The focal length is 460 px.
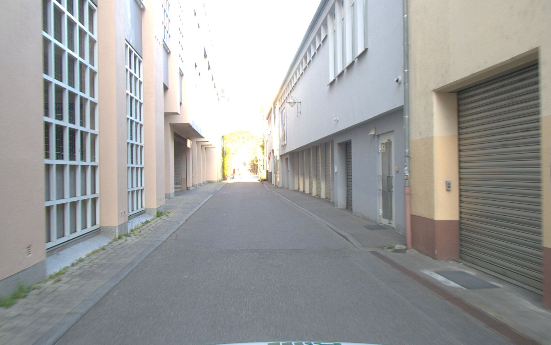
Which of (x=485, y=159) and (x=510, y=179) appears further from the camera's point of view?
(x=485, y=159)

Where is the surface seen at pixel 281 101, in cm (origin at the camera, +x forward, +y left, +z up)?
(3785, -14, 533)

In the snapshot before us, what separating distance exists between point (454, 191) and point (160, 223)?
7.79 metres

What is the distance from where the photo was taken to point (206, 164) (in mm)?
47875

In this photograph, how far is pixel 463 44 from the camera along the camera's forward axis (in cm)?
713

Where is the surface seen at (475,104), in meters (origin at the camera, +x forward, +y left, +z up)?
(7.73, -3.27, 1.04)

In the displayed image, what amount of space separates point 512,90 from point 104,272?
635cm

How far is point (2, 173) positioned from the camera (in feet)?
16.0

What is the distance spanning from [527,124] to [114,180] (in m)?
7.53

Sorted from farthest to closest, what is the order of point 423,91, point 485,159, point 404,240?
1. point 404,240
2. point 423,91
3. point 485,159

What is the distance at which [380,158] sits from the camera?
12297mm

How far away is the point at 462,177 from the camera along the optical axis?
8.14 meters

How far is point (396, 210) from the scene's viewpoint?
10958mm

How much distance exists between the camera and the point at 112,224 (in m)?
9.55

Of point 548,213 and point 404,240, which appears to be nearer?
point 548,213

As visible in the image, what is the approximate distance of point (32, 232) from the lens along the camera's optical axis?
5.55 metres

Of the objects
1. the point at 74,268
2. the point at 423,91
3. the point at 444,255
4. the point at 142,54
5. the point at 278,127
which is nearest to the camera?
the point at 74,268

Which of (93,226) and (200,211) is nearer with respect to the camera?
(93,226)

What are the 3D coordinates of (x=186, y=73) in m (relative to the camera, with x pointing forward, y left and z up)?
(23.48, 4.76, 4.65)

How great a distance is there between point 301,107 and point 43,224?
20612 mm

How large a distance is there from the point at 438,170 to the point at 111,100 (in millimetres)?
6534

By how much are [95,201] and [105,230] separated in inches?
23.4

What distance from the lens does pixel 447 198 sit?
814cm
